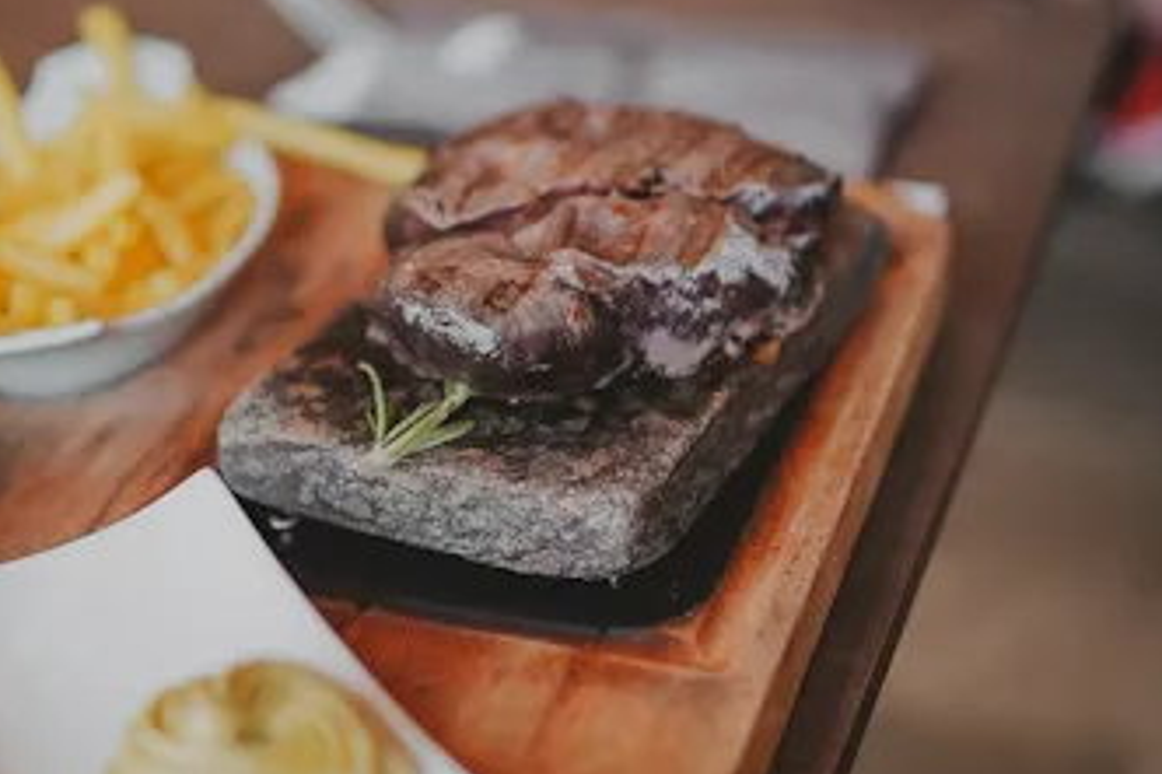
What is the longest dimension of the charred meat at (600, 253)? 11.4 centimeters
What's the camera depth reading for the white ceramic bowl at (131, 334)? 84.8 centimeters
